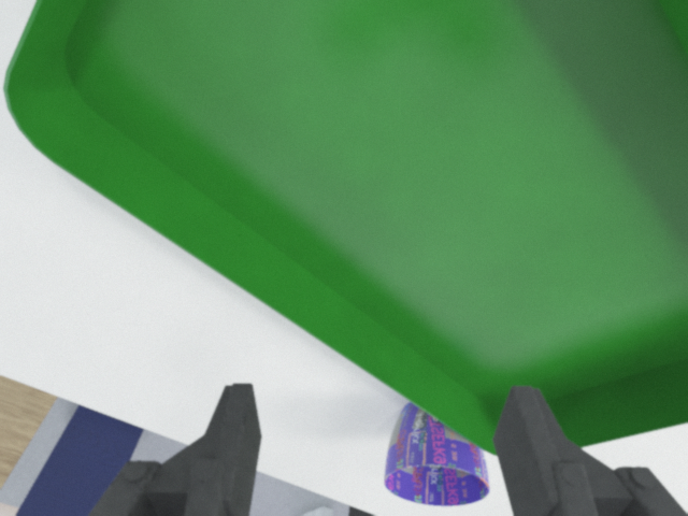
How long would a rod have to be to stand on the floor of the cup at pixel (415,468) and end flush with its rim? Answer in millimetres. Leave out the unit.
54
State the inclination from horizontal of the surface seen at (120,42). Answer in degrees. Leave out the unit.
0
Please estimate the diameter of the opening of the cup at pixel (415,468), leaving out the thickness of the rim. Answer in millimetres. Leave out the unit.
74
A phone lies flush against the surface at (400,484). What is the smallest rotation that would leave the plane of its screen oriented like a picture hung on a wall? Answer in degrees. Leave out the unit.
2
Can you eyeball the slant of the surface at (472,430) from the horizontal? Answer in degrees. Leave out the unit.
90
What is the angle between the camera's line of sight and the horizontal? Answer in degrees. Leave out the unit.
46
